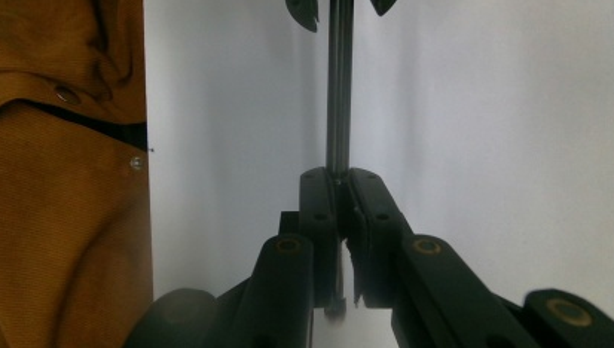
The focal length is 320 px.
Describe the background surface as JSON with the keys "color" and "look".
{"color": "white or pale grey", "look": "plain and smooth"}
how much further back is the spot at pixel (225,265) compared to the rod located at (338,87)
7.5 cm
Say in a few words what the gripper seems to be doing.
Gripping a metal rod
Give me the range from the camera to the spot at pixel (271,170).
15.6 cm
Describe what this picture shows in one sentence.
A black robotic gripper closes around a slender metal rod in front of a plain pale surface, with brownish-orange fabric bearing metal snaps along the left side.
